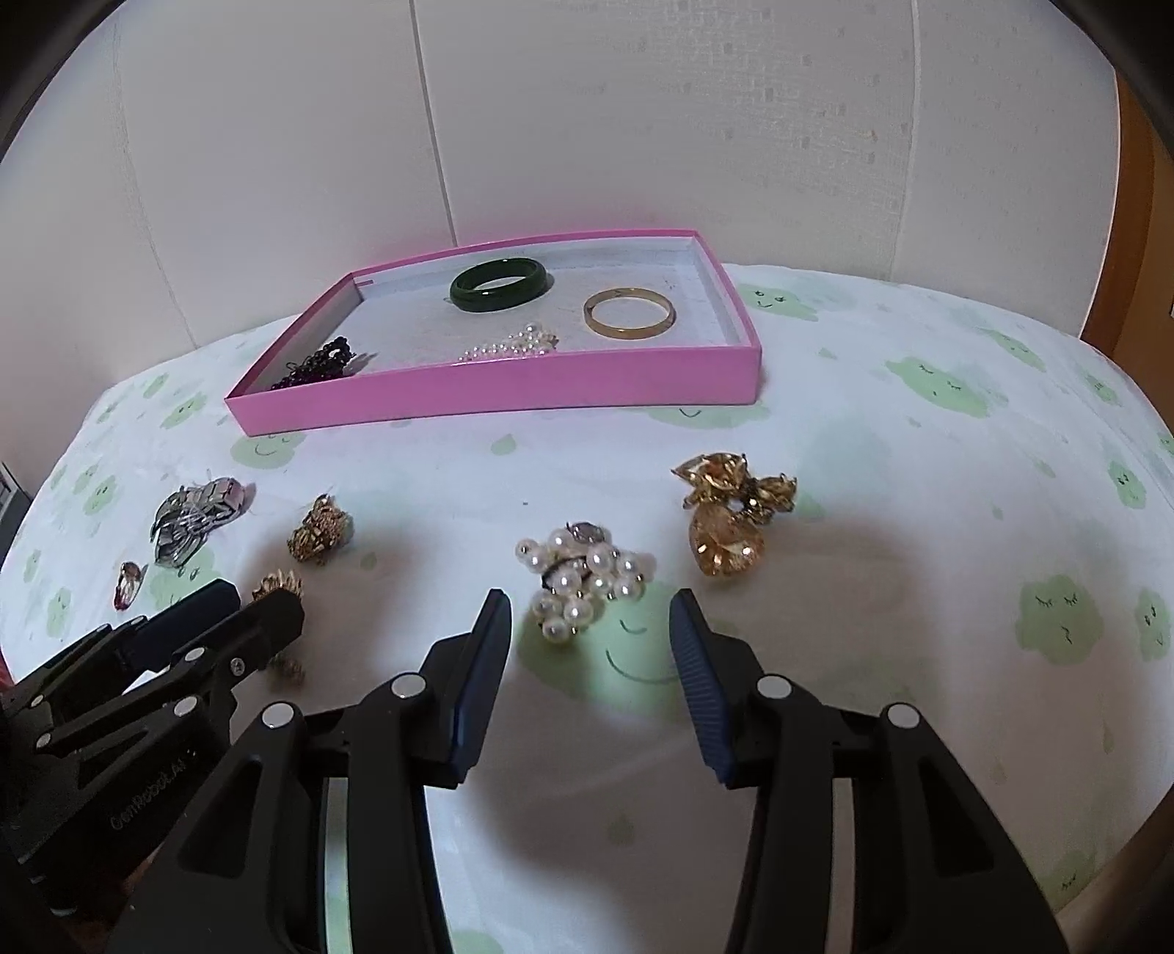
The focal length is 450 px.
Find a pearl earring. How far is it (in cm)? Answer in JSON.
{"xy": [580, 568], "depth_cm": 13.8}
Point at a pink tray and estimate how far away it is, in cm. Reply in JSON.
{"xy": [706, 359], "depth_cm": 17.9}
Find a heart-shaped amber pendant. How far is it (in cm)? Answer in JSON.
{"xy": [727, 544], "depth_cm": 14.1}
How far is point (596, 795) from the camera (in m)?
0.10
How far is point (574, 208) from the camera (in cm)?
30.4
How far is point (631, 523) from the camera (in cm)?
15.7
